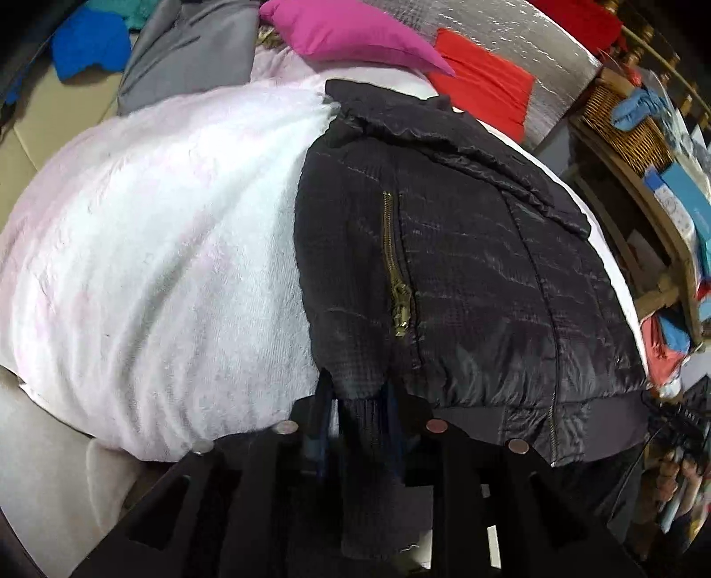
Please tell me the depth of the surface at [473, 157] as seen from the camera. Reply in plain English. The surface at [473, 157] sits about 28.8 centimetres away.
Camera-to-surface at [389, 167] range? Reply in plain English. It's about 24.5 centimetres away.
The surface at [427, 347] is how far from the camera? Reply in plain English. I'd say 15.8 centimetres.
